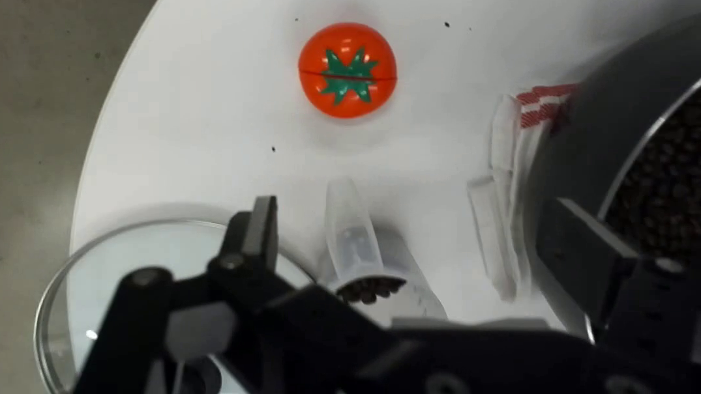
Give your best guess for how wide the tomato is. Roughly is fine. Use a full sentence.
The physical width of the tomato comes out to 6 cm.
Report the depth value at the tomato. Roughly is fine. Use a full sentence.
Looking through the camera, the tomato is about 28 cm away.
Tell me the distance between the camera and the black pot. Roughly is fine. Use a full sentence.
From the viewpoint of this photo, the black pot is 24 cm away.
